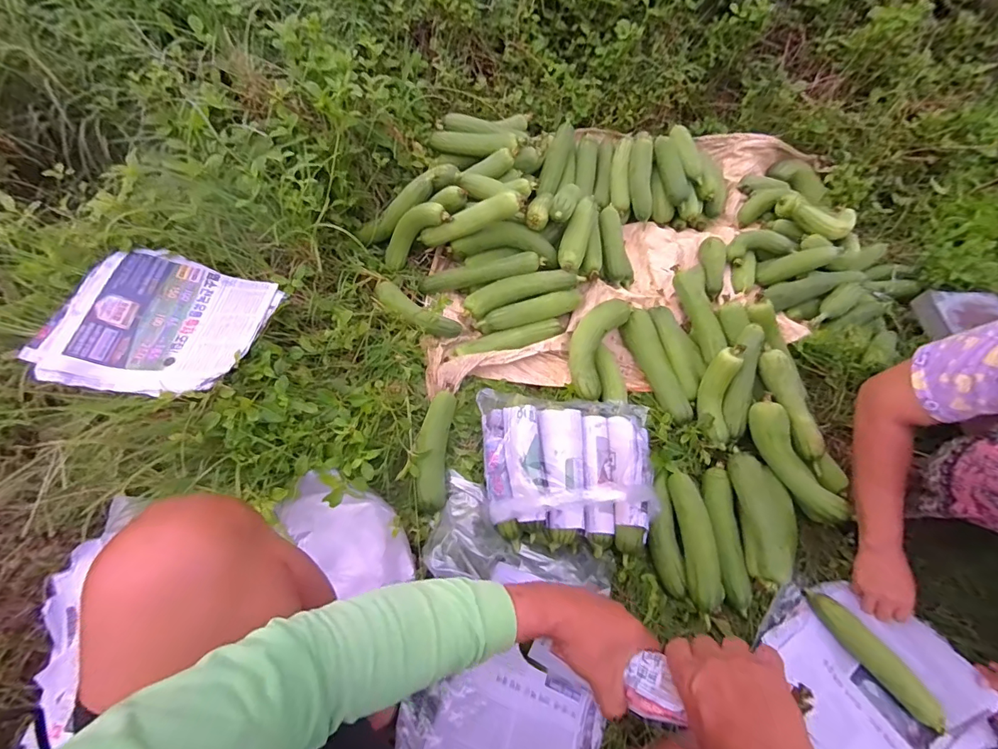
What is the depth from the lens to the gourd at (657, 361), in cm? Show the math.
Edge pixels: (630, 313), (681, 423)
Physical size parallel to the image plane ≈ 25.6 cm
Size in the image = √((681 - 630)² + (423 - 313)²) = 121 px
Focal length ≈ 450 px
Depth = focal length · physical size / size in the image = 450 · 25.6 / 121 = 95.2 cm
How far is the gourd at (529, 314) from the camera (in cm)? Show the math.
Edge pixels: (476, 324), (582, 298)
Physical size parallel to the image plane ≈ 23.7 cm
Size in the image = √((582 - 476)² + (324 - 298)²) = 109 px
Depth = focal length · physical size / size in the image = 450 · 23.7 / 109 = 97.8 cm
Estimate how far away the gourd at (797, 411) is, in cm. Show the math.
Edge pixels: (766, 348), (819, 459)
Physical size parallel to the image plane ≈ 24.1 cm
Size in the image = √((819 - 766)² + (459 - 348)²) = 123 px
Depth = focal length · physical size / size in the image = 450 · 24.1 / 123 = 88.2 cm
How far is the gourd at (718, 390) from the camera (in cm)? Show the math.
Edge pixels: (733, 347), (715, 446)
Physical size parallel to the image plane ≈ 20.0 cm
Size in the image = √((733 - 715)² + (446 - 347)²) = 101 px
Depth = focal length · physical size / size in the image = 450 · 20.0 / 101 = 89.1 cm
